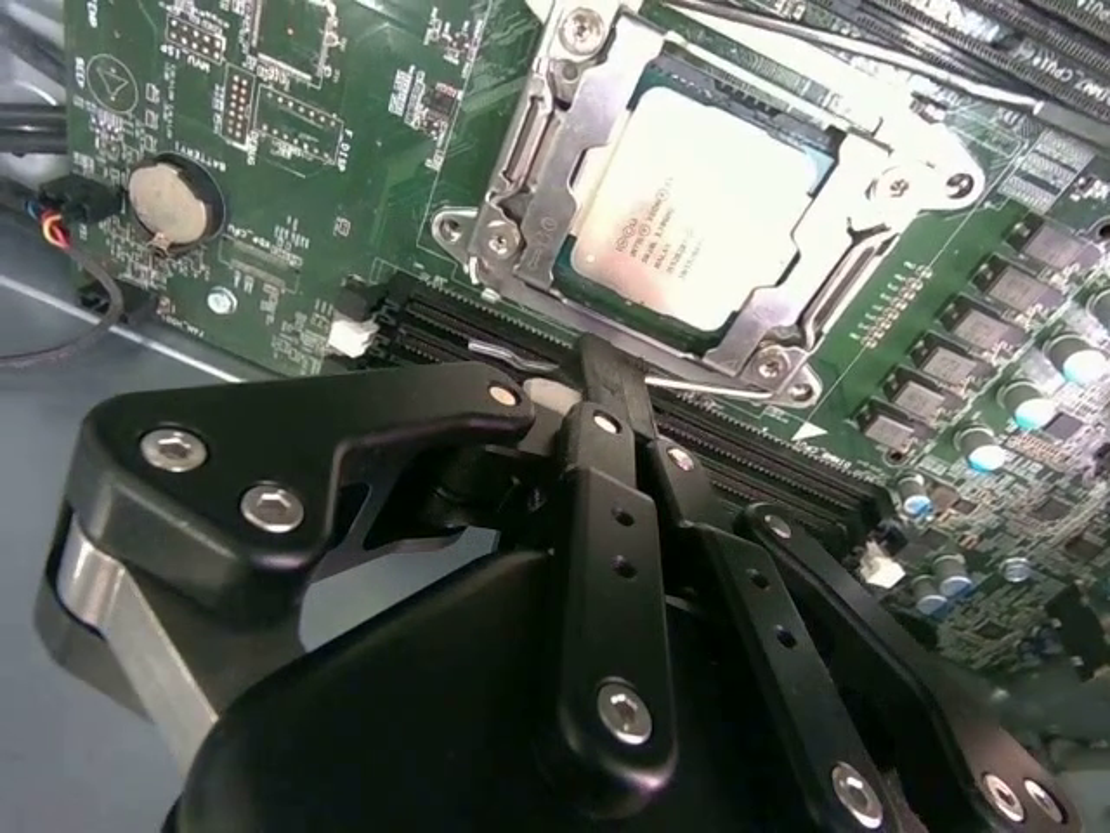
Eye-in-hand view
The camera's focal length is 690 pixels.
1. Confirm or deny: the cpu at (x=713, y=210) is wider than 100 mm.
No.
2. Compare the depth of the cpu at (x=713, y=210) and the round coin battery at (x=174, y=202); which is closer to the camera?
Pretty sure it's the cpu.
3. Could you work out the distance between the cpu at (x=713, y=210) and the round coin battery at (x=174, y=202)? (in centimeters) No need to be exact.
It's about 13 cm.
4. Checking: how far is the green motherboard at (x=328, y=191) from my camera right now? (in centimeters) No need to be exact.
I'd estimate 17 cm.
